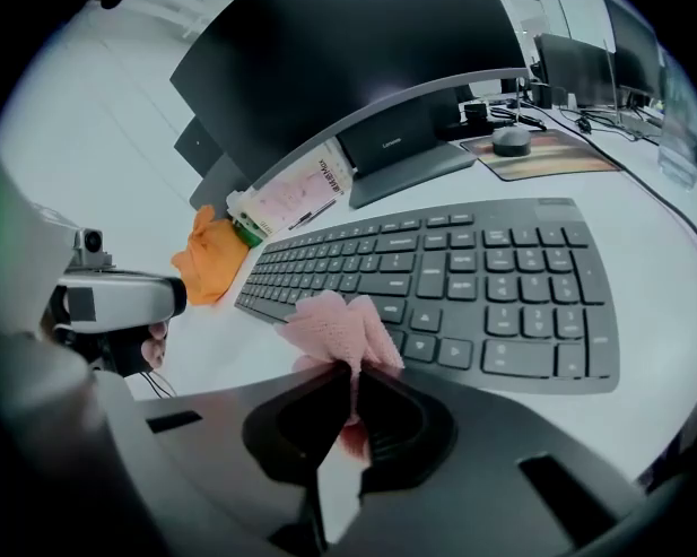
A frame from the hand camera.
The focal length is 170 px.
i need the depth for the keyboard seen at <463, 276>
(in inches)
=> Looks like 3.6 in.
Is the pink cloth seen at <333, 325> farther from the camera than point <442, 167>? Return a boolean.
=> false
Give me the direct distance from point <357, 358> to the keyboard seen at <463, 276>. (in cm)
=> I get 8.2 cm.
